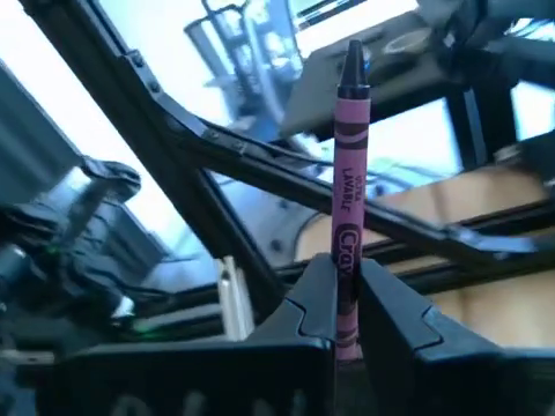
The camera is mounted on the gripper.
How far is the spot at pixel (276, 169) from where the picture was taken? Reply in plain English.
It's 11.9 in away.

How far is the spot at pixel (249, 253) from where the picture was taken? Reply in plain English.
It's 14.5 in away.

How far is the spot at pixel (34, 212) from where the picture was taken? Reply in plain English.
It's 17.0 in away.

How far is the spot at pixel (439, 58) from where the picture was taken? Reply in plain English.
It's 17.7 in away.

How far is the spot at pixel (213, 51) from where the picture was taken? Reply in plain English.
It's 89.1 in away.

